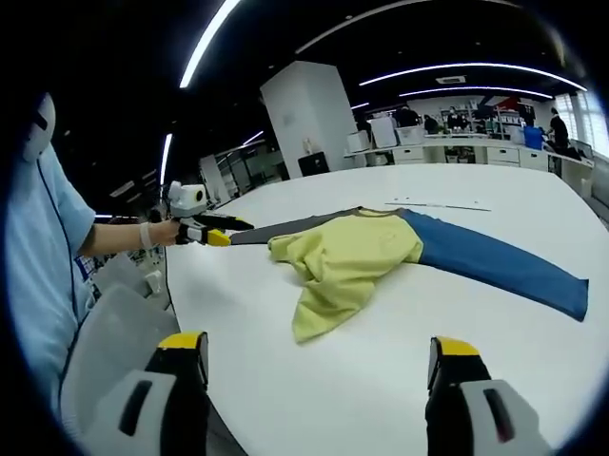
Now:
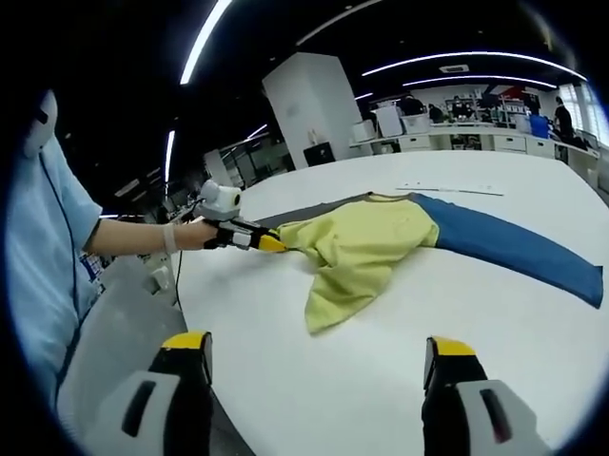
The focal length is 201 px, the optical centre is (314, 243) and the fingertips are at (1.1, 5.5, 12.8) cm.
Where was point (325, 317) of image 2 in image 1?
[310, 327]
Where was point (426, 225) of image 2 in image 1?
[411, 241]
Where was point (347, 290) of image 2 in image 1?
[332, 303]
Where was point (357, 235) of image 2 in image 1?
[344, 250]
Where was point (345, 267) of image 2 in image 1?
[330, 282]
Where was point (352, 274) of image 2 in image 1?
[336, 289]
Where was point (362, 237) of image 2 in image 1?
[349, 253]
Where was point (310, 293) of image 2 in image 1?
[298, 304]
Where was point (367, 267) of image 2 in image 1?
[351, 282]
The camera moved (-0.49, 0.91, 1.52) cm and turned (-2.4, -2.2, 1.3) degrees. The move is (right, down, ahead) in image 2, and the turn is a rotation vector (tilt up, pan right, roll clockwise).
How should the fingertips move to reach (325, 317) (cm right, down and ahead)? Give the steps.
Same point in image 1: (310, 327)
Lens distortion: small
Without the rotation = (310, 327) rotated by (2.4, 2.2, -1.3) degrees = (320, 317)
Disparity in x = 320 - 325 = -5 px, too small to triangulate
Depth by eye ≈ 20.9 cm
Right of the camera ≈ 1.1 cm
Down from the camera ≈ 8.1 cm
From the fingertips = (right, down, depth) - fingertips = (1.1, 8.1, 20.9) - (1.1, 5.5, 12.8) = (0.0, 2.6, 8.1) cm
Would the fingertips close on that exact spot? no
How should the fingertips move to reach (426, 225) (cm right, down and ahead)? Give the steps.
Same point in image 1: (411, 241)
Lens distortion: too large to triangulate
Depth by eye ≈ 26.4 cm
Right of the camera ≈ 16.5 cm
Down from the camera ≈ -2.6 cm
From the fingertips = (right, down, depth) - fingertips = (16.5, -2.6, 26.4) - (1.1, 5.5, 12.8) = (15.4, -8.1, 13.6) cm
Would the fingertips close on that exact spot? no
